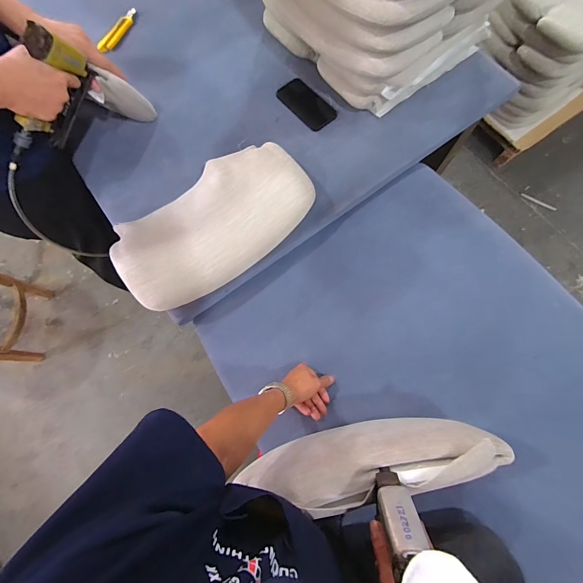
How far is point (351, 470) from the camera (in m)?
0.477
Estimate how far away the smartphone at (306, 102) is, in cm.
80.5
